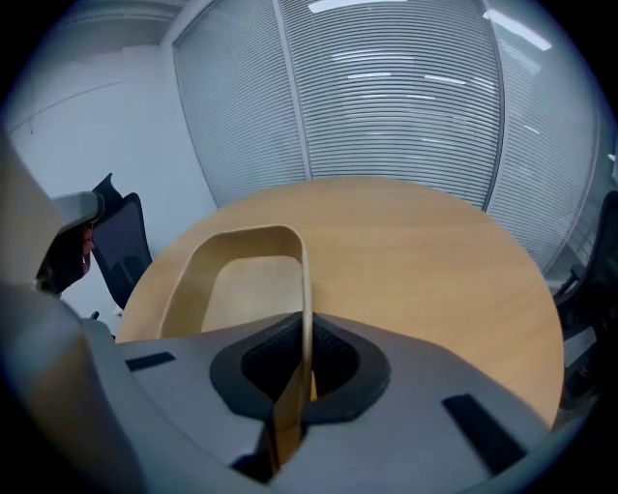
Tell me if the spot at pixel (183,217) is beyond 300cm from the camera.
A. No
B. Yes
A

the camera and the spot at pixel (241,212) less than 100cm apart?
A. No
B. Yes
B

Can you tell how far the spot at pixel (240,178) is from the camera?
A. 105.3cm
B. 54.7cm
A

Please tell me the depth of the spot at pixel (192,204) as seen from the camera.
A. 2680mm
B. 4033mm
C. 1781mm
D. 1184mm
D

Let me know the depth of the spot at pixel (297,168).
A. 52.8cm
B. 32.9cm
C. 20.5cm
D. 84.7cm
D

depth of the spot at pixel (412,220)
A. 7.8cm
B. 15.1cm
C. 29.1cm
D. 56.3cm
C

